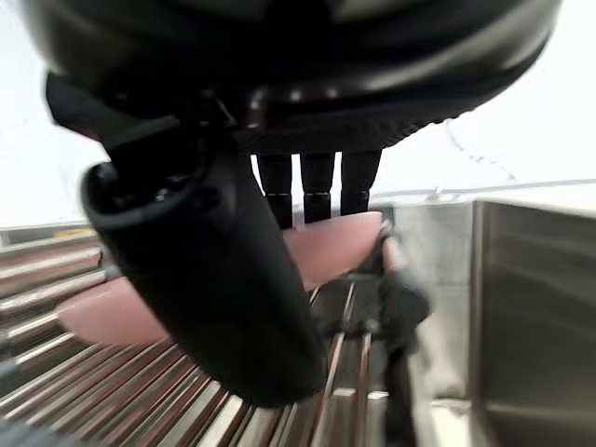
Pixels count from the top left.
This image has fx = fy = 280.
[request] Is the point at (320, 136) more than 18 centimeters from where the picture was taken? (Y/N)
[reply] N
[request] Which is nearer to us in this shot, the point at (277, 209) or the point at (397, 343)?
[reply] point at (397, 343)
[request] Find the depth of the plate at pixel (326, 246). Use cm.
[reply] 10.8
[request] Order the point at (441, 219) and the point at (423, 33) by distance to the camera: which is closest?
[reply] point at (423, 33)
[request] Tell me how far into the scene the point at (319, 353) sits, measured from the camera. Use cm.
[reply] 7.7
